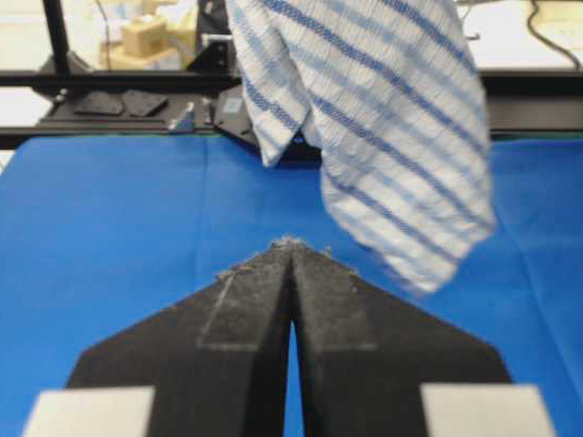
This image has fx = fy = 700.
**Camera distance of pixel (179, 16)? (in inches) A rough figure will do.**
About 124 inches.

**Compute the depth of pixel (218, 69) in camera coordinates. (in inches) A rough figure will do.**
About 37 inches.

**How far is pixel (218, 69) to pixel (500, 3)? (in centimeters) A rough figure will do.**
About 63 centimeters.

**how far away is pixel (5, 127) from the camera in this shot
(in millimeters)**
About 834 millimeters.

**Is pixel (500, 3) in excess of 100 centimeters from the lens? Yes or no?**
Yes.

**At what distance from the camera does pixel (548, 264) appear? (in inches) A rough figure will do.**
About 24 inches.

